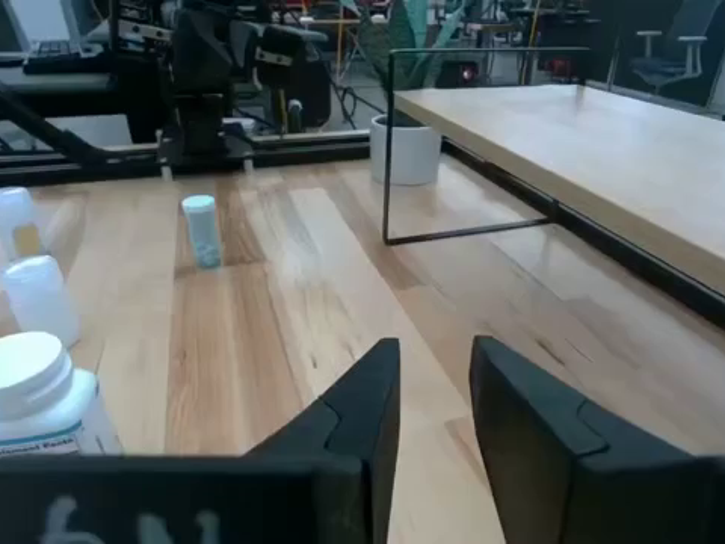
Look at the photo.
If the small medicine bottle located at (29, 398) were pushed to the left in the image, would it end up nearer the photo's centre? No
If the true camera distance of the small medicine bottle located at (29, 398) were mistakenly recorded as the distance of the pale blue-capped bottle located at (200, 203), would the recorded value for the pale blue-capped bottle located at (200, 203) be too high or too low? Too low
